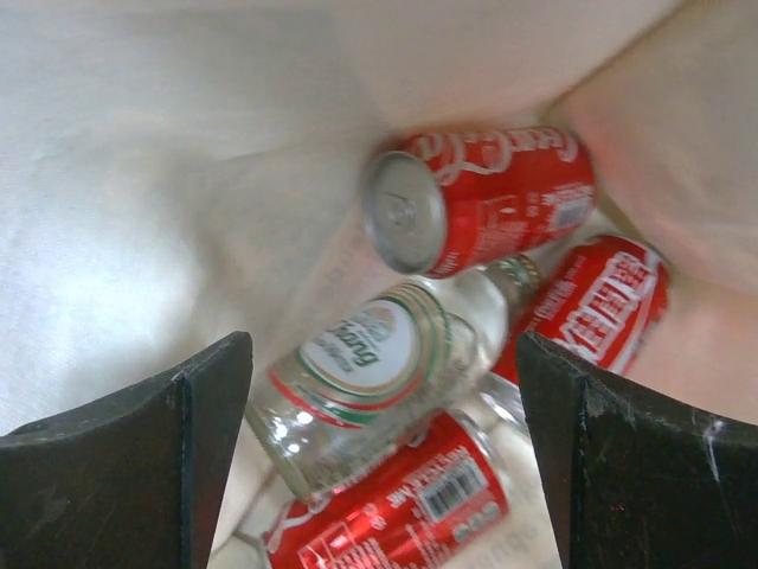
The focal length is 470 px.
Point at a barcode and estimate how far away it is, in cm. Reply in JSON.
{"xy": [464, 480], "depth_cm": 21.2}
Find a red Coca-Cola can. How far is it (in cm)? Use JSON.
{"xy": [456, 202], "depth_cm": 18.8}
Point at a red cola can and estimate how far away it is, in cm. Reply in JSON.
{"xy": [435, 497], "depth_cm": 20.9}
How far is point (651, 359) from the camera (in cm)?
25.6
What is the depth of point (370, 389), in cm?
19.7
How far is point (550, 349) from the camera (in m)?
0.12
